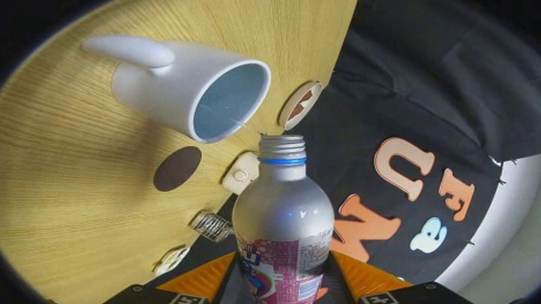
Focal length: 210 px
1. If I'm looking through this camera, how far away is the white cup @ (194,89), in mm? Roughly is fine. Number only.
106
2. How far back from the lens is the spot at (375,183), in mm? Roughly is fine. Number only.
627
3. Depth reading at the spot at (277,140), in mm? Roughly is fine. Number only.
113
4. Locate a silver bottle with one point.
(282,216)
